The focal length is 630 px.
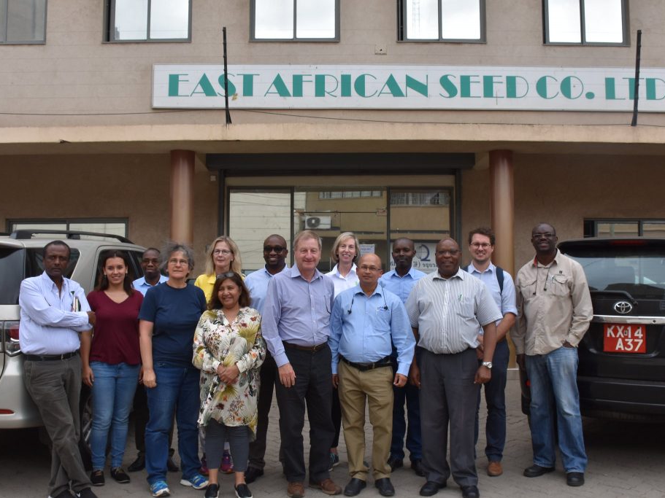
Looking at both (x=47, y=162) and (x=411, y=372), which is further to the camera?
(x=47, y=162)

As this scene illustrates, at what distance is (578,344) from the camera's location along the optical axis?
4897 millimetres

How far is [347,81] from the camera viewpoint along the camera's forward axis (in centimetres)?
981

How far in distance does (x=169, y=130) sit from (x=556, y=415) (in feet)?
21.7

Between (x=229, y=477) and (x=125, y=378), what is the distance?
3.74 ft

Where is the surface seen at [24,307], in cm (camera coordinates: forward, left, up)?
(421, 205, -39)

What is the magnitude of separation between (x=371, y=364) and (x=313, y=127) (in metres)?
5.25

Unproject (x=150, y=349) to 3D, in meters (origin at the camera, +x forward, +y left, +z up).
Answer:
(4.51, 1.30, -0.72)

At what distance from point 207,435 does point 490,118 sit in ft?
23.4

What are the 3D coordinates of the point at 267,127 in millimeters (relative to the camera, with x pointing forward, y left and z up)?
(9159, 942, 1769)

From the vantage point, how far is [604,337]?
493 centimetres

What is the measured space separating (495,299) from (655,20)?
298 inches

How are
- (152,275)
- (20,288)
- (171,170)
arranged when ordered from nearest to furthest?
(20,288), (152,275), (171,170)

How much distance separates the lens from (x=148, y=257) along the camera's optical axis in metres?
5.70

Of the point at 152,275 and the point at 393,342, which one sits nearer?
the point at 393,342

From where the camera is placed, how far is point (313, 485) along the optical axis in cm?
471

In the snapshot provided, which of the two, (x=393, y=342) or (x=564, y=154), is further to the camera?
(x=564, y=154)

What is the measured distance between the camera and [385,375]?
15.2 feet

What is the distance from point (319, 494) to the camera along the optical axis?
457 cm

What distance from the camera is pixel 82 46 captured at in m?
10.0

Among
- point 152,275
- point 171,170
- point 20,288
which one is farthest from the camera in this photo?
point 171,170

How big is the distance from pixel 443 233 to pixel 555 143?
2.43 meters

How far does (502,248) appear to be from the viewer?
9.61 m
